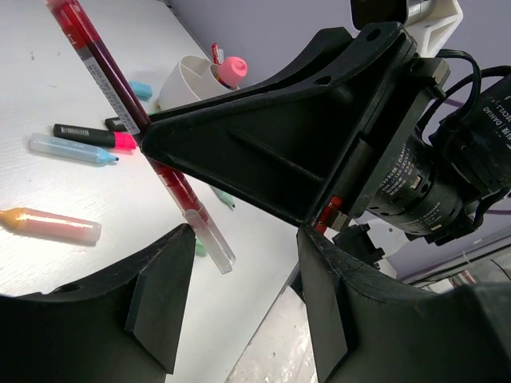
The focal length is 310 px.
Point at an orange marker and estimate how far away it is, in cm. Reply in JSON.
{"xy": [52, 226], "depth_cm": 32.6}
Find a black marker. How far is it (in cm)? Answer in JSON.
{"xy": [84, 134], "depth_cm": 41.1}
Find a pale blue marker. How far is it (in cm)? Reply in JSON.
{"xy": [73, 148], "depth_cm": 39.0}
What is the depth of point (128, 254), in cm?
37.9
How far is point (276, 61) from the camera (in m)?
0.809
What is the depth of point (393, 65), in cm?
13.9
